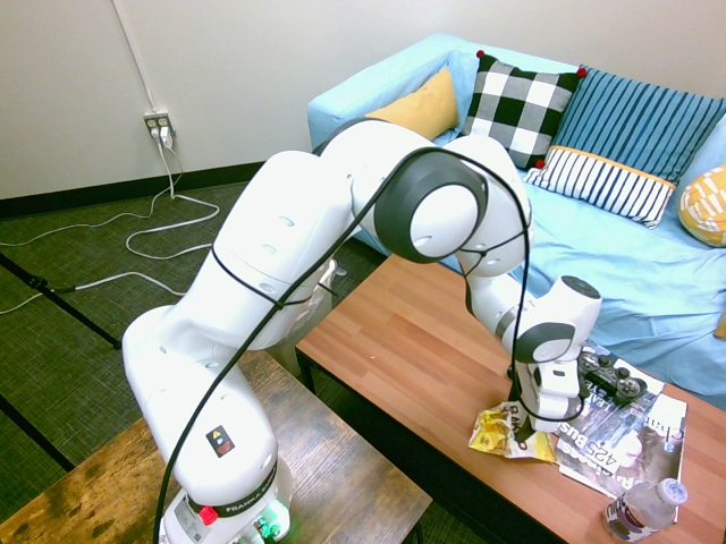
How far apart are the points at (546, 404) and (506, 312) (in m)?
0.176
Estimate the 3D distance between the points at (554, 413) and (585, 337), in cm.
13.6
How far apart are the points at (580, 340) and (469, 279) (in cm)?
20.9
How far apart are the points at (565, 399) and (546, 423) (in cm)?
5.2
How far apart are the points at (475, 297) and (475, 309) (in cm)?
2.3
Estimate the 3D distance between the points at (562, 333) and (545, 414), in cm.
16.1
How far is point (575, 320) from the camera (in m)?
0.695
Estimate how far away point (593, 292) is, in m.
0.689
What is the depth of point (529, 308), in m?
0.687
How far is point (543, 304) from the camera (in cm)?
68.8
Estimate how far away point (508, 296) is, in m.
0.716
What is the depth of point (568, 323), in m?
0.682
